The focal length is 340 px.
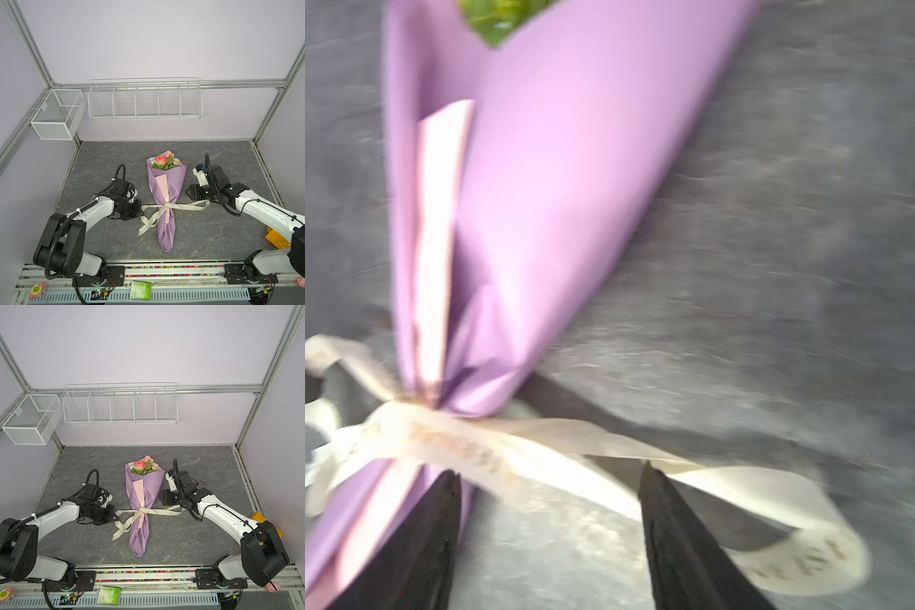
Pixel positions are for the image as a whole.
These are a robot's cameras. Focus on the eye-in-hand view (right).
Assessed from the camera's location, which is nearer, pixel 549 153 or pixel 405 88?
pixel 549 153

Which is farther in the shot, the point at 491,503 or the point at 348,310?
the point at 348,310

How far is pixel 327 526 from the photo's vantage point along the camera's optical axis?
171mm

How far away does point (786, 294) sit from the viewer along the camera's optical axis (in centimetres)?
19.9

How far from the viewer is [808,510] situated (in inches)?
7.03

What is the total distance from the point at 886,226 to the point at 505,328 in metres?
0.193

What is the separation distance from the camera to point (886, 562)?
0.587ft

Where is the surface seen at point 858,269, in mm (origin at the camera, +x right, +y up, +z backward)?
(120, 17, -194)

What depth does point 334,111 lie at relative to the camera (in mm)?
306

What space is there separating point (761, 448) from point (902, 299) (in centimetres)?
9.3

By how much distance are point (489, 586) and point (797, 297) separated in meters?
0.245

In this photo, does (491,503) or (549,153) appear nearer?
(549,153)

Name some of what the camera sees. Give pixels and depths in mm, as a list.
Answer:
- cream lettered ribbon (585,449): 193 mm
- lilac paper cone (559,184): 146 mm

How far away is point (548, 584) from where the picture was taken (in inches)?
8.16

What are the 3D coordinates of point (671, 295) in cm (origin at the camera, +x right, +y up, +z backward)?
(3.4, 0.6, -21.1)

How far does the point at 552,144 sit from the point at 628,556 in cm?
20.7

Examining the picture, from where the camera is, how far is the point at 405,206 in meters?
0.186

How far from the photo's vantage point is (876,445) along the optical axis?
185 mm
